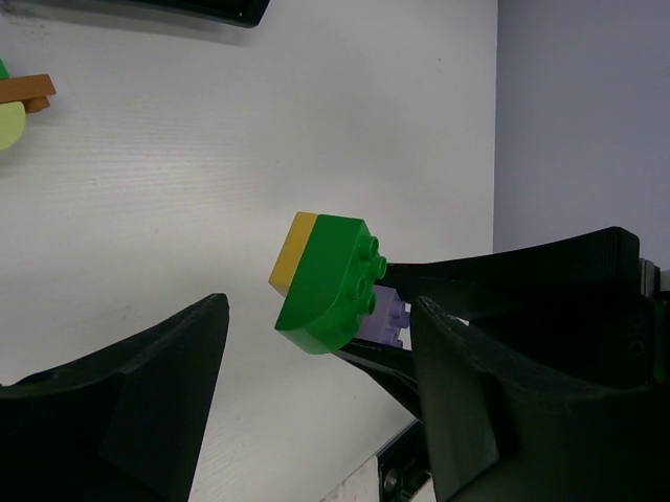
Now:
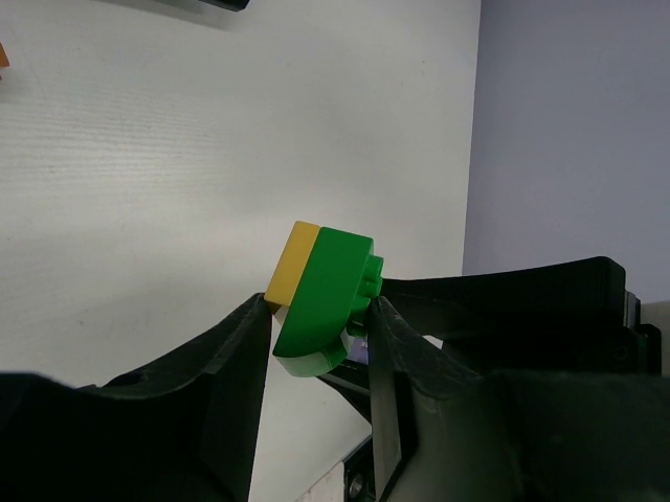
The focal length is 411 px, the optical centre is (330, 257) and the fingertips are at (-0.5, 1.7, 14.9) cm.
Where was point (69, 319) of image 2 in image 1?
[113, 314]
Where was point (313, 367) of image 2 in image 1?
[317, 341]
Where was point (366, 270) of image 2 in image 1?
[359, 249]
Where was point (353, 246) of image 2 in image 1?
[345, 228]
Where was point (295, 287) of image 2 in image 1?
[295, 269]
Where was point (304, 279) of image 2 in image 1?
[302, 262]
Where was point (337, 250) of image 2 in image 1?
[332, 233]
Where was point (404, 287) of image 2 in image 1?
[422, 270]
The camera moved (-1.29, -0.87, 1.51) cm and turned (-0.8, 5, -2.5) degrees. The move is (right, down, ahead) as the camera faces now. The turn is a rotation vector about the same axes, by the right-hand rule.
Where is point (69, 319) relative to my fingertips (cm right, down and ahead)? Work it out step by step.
Match in image 1: (113, 314)
Lens distortion: small
With the camera's turn undone = (113, 314) rotated by (0.8, -5, 2.5) degrees = (63, 300)
Disparity in y = 300 − 319 = -19 px
Pixels from centre = 300 − 257 = 43 px
Depth = (focal length × move down − pixels from centre × move ahead) / disparity = (411 × (-0.87) − 43 × 1.51) / (-19) = (-357.57 − 64.93) / (-19) = -422.5 / (-19) = 22.2 cm
Right of the camera ≈ -14.3 cm
Down from the camera ≈ 3.4 cm
From the fingertips = (right, down, depth) − fingertips = (-14.3, 3.4, 22.2) − (-0.5, 1.7, 14.9) = (-13.8, 1.7, 7.3) cm
Would closing now pinch that exact spot? no
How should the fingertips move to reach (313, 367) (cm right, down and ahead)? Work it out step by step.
Match in image 1: (317, 341)
Lens distortion: small
With the camera's turn undone = (317, 341) rotated by (0.8, -5, 2.5) degrees = (277, 334)
Disparity in x = 277 − 313 = -36 px
Pixels from centre = 277 − 330 = -53 px
Depth = (focal length × move right − pixels from centre × move ahead) / disparity = (411 × (-1.29) − (-53) × 1.51) / (-36) = (-530.19 − (-80.03)) / (-36) = -450.16 / (-36) = 12.5 cm
Right of the camera = (x − centre x) × depth / focal length = (313 − 330) × 12.5 / 411 = -0.5 cm
Down from the camera = (y − centre y) × depth / focal length = (367 − 257) × 12.5 / 411 = 3.3 cm
From the fingertips = (right, down, depth) − fingertips = (-0.5, 3.3, 12.5) − (-0.5, 1.7, 14.9) = (0.0, 1.6, -2.4) cm
Would closing now pinch that exact spot? maybe
